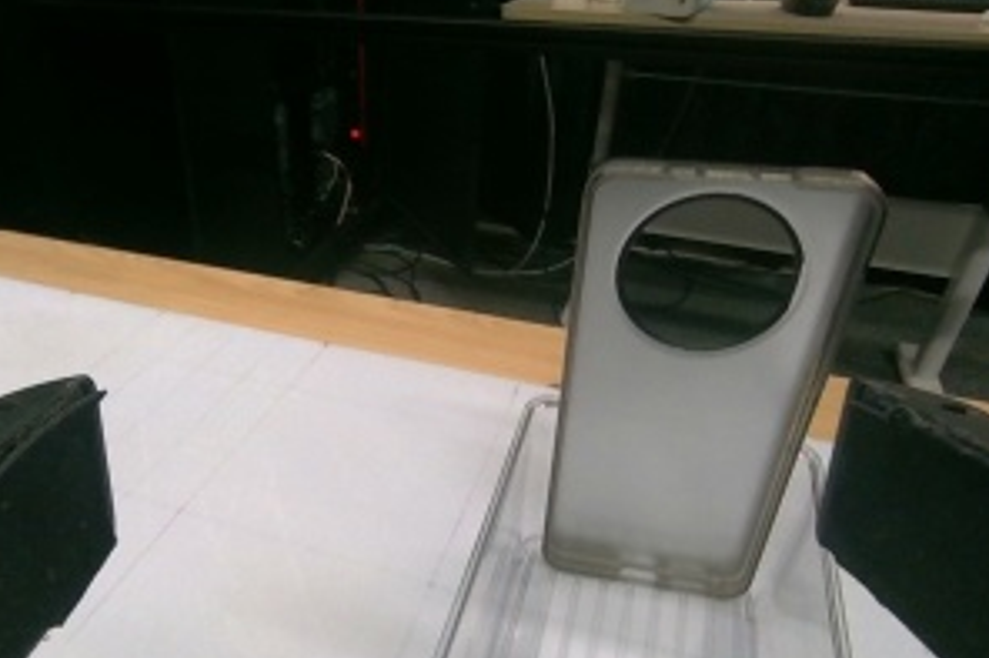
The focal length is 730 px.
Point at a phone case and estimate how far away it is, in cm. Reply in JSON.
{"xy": [686, 412], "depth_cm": 24.7}
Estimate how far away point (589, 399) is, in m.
0.255
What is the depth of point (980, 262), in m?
1.397
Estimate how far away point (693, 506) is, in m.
0.270
